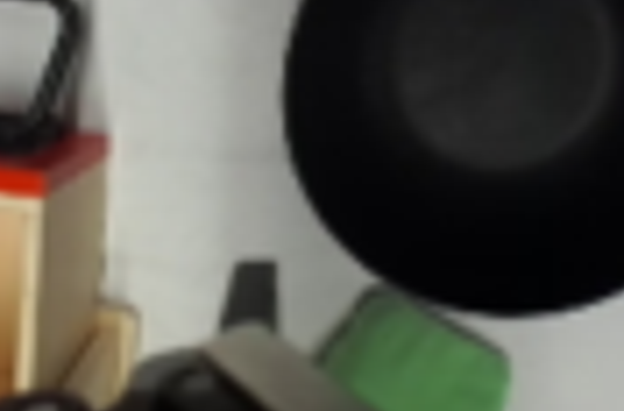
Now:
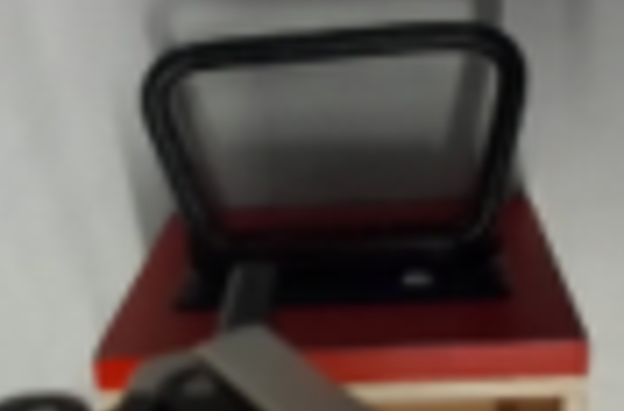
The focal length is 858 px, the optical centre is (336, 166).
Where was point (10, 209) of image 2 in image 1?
out of view
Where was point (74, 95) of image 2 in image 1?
out of view
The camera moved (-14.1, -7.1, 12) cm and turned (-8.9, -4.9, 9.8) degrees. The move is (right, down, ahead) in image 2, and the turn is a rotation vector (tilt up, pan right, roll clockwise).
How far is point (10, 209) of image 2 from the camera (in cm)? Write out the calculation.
In image 1: out of view, so can't triangulate
Depth by eye ~ 28.8 cm
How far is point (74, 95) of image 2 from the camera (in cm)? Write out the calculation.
In image 1: out of view, so can't triangulate
Depth by eye ~ 26.9 cm
